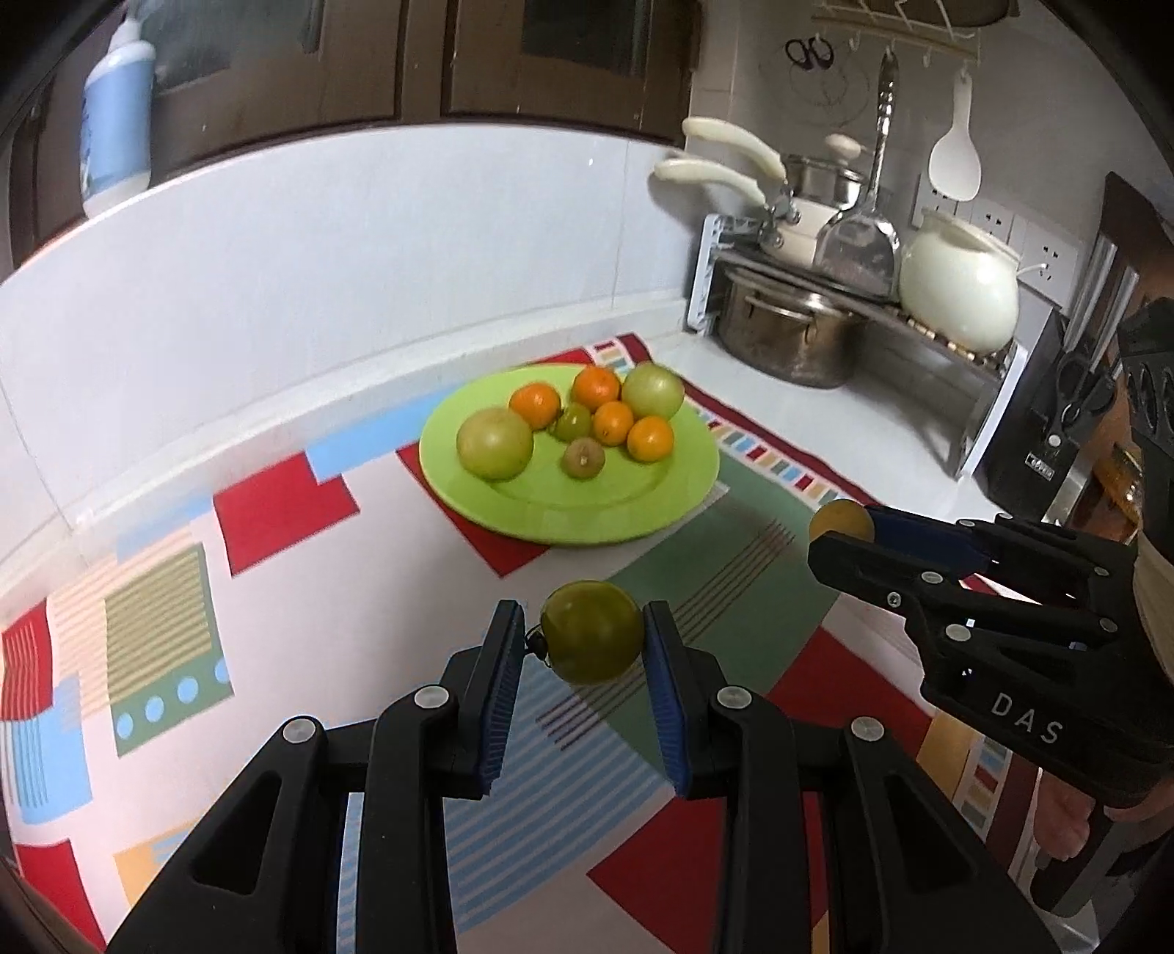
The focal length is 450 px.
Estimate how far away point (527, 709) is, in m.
0.194
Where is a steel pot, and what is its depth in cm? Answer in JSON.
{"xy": [789, 332], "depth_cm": 44.5}
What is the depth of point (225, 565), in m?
0.231
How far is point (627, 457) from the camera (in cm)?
33.6
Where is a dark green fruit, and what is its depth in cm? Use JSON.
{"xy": [593, 627], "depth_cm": 10.5}
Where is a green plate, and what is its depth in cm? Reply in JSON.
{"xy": [629, 501], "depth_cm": 29.5}
